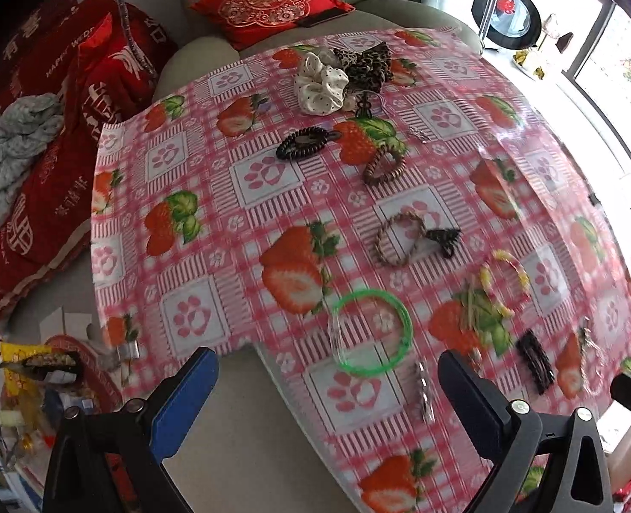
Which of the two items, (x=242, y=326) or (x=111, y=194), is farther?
(x=111, y=194)

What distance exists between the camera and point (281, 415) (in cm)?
20.2

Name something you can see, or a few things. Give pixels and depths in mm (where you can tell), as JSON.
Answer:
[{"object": "green bangle", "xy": [371, 332]}, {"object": "leopard-print scrunchie", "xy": [367, 65], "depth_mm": 290}, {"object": "pale tray", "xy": [256, 452], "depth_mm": 192}, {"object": "strawberry-and-paw-print tablecloth", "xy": [256, 183], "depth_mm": 284}, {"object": "white scrunchie", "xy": [322, 89], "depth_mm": 289}]

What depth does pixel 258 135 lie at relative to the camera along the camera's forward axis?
12.10 inches

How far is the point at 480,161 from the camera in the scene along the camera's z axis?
269 mm

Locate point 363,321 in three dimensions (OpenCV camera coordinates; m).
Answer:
(0.043, 0.058, 0.228)

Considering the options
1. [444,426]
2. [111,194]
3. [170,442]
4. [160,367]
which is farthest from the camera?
[111,194]

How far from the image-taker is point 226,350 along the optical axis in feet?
0.764

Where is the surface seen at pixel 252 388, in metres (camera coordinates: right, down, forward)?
(-0.059, 0.118, 0.212)

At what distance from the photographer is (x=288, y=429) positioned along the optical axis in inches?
7.78

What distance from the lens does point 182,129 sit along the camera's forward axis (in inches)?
13.20

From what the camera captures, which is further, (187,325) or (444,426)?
(187,325)

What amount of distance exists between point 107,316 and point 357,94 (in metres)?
0.438

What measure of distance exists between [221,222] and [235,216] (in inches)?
0.64

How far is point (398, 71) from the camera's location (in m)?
0.335

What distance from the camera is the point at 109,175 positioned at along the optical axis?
1.051ft

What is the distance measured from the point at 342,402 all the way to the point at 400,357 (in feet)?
0.217

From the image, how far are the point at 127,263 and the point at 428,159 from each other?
392 mm
